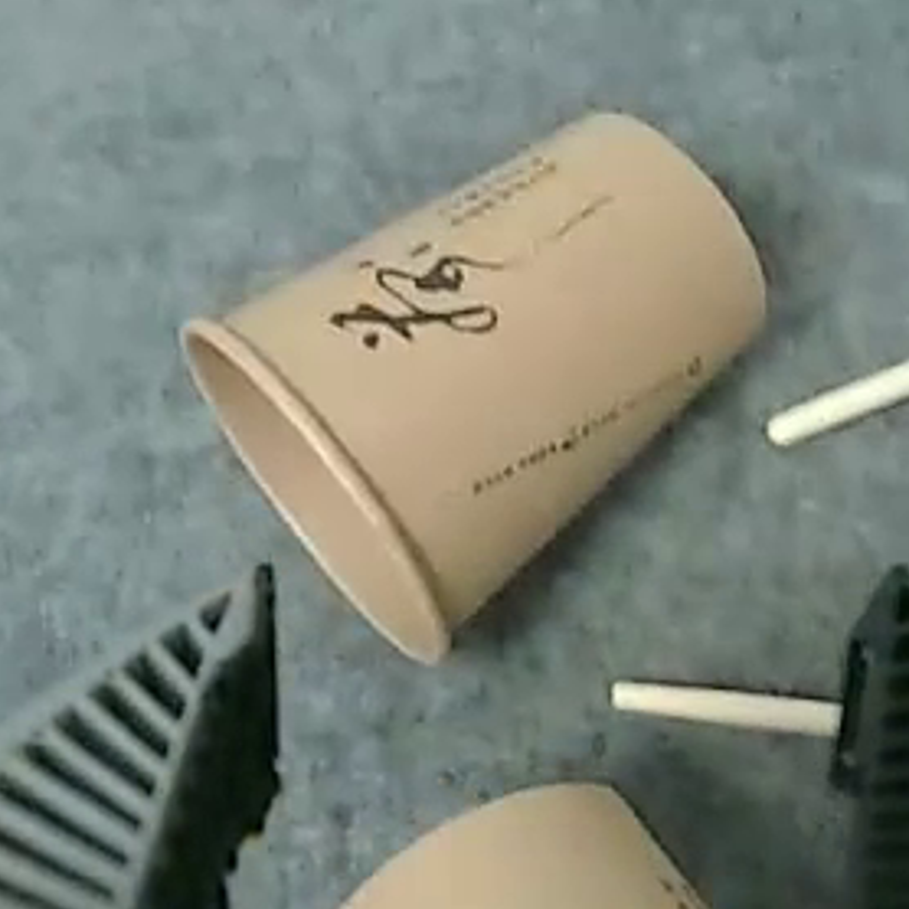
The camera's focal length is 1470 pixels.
Depth reading at the tipped paper cup?
~0.242 m
Would the tipped paper cup go between two walls 0.03 m apart?
No
How long is the tipped paper cup please?
~0.106 m
